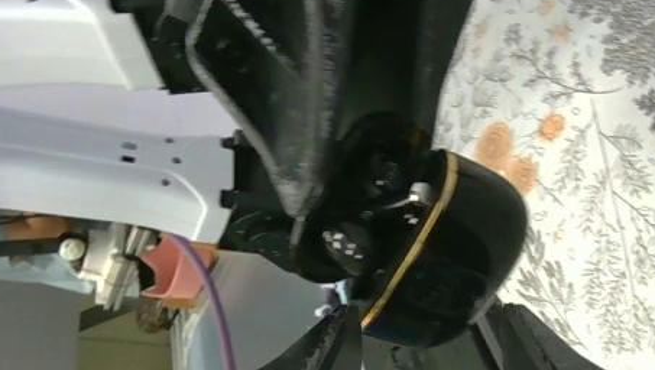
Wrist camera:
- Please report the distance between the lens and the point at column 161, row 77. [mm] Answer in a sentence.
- Measured from the camera, the point at column 161, row 77 is 332 mm away.
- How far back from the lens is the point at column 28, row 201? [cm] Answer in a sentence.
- Measured from the camera, the point at column 28, row 201 is 42.5 cm away.
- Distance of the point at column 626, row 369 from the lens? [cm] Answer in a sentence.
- The point at column 626, row 369 appears at a camera distance of 30.0 cm.
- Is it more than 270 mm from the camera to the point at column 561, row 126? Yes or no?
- yes
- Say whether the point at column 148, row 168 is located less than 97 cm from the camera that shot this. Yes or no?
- yes
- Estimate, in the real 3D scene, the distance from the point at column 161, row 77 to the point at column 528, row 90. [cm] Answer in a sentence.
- From the point at column 161, row 77 to the point at column 528, row 90 it is 23.8 cm.
